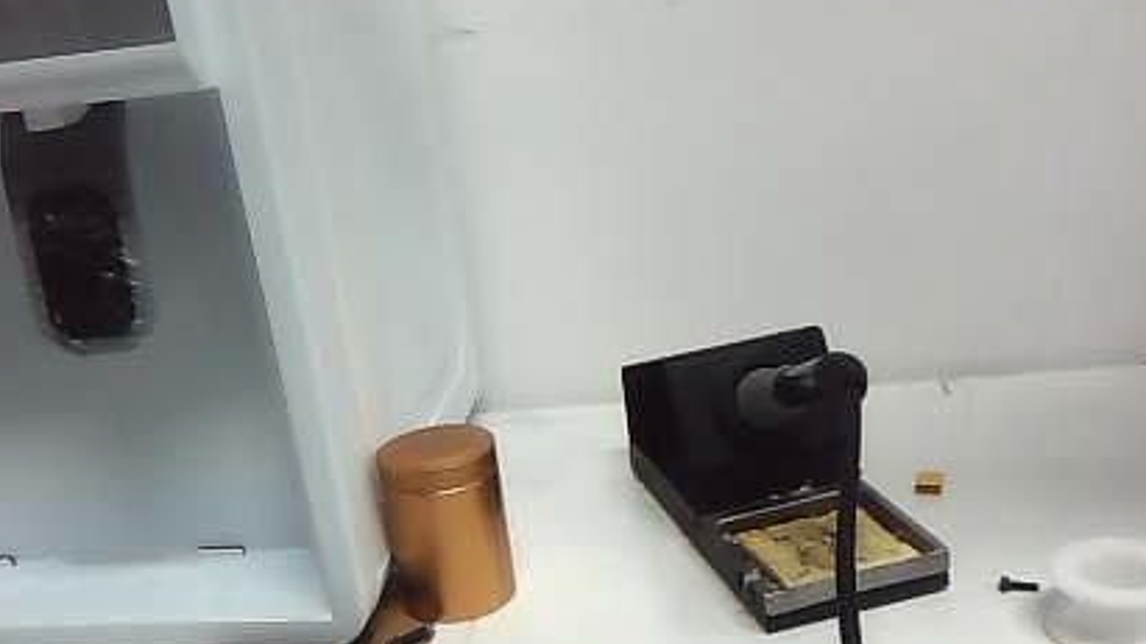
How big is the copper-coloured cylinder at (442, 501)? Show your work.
Actual size ≈ 7.5 cm
Edge pixels: (431, 427), (460, 620)
Apparent size = √((460 - 431)² + (620 - 427)²) = 195 px
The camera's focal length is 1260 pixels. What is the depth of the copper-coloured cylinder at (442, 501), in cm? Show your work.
Depth = focal length × actual size / apparent size = 1260 × 7.5 / 195 = 48.5 cm
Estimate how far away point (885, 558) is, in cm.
46.2
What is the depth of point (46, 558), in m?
0.53
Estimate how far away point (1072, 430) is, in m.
0.57
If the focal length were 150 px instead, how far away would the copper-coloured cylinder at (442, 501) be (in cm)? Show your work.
Depth = focal length × actual size / apparent size = 150 × 7.5 / 195 = 5.8 cm
